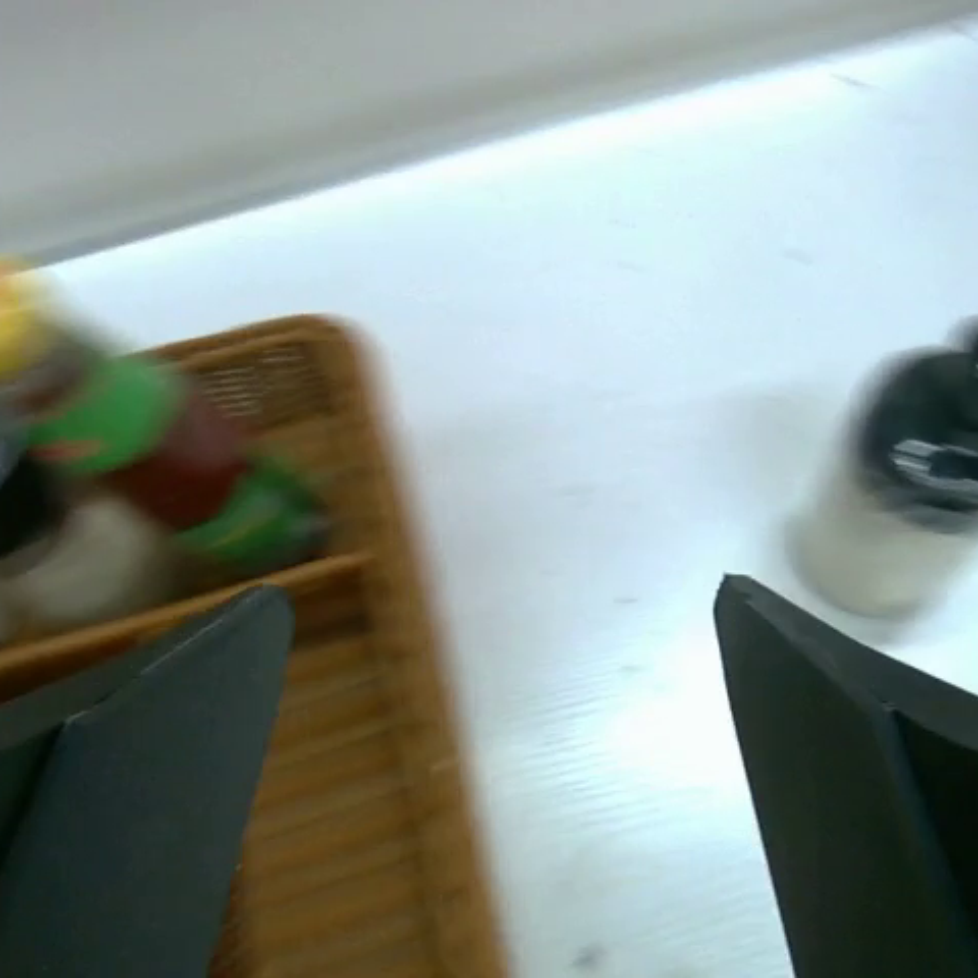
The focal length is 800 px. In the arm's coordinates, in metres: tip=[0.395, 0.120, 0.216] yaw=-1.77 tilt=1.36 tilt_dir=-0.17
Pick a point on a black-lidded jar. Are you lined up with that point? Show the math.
Black-lidded jar: pixel (952, 443)
Going straight down, the gripper lands at: (588, 771)
Gap right in the image ≈ 0.121 m
Gap up in the image ≈ 0.069 m
Image right, in the arm's axes = (cos(yaw), sin(yaw)) = (cos(-1.77), sin(-1.77)) = (-0.198, -0.980)
Image up, in the arm's axes = (-sin(yaw), cos(yaw)) = (0.980, -0.198)
Move = gap right × image right + gap up × image up = 0.121 × (-0.198, -0.980) + 0.069 × (0.980, -0.198) = (0.044, -0.132) m
New position = tip + move = (0.395, 0.120) + (0.044, -0.132) = (0.439, -0.012) m
Length of the move = √(0.044² + (-0.132)²) = 0.139 m
Lined up (within 0.02 m)? 0.139 ≥ 0.02, so no
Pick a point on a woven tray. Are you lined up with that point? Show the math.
Woven tray: pixel (357, 881)
Going straight down, the gripper lands at: (588, 771)
Gap right in the image ≈ -0.088 m
Gap up in the image ≈ -0.038 m
Image right, in the arm's axes = (cos(yaw), sin(yaw)) = (cos(-1.77), sin(-1.77)) = (-0.198, -0.980)
Image up, in the arm's axes = (-sin(yaw), cos(yaw)) = (0.980, -0.198)
Move = gap right × image right + gap up × image up = -0.088 × (-0.198, -0.980) + (-0.038) × (0.980, -0.198) = (-0.020, 0.094) m
New position = tip + move = (0.395, 0.120) + (-0.020, 0.094) = (0.375, 0.214) m
Length of the move = √((-0.020)² + 0.094²) = 0.096 m
Lined up (within 0.02 m)? 0.096 ≥ 0.02, so no
